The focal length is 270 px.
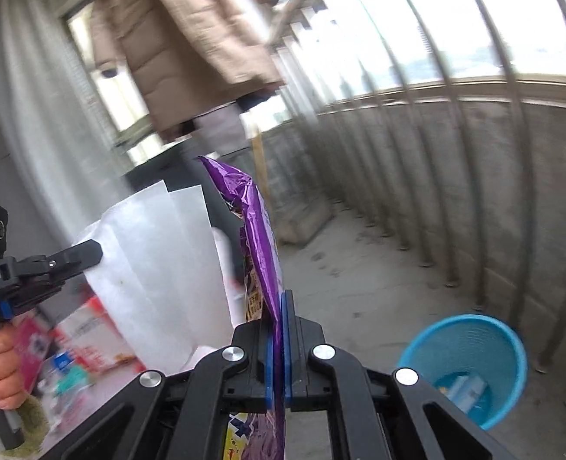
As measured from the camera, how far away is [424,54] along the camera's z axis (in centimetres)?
54.2

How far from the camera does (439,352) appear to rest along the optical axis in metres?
0.46

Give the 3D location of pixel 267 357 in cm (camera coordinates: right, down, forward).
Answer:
(-0.5, 4.0, 7.7)

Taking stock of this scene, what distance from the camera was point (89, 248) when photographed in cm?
15.7

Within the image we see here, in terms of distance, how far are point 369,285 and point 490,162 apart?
644mm

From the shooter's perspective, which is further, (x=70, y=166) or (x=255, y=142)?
(x=255, y=142)

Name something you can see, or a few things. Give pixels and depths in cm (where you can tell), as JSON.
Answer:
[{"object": "blue basket", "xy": [494, 341]}, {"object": "purple snack wrapper", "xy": [255, 227], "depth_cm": 10.1}]

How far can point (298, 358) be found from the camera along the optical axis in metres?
0.08

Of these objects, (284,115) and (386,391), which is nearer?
(386,391)

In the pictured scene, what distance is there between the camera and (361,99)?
0.98 meters

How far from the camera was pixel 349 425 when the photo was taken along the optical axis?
4.7 centimetres

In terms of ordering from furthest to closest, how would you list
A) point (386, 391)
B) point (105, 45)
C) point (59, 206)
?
point (59, 206)
point (105, 45)
point (386, 391)

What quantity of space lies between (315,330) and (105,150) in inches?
53.00

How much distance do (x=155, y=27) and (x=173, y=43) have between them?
0.10 metres

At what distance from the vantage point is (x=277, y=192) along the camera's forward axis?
1.93m

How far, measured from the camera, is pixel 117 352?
34.8cm

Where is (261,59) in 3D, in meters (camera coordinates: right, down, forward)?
(-0.068, -0.585, 0.780)

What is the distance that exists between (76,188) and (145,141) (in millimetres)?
917
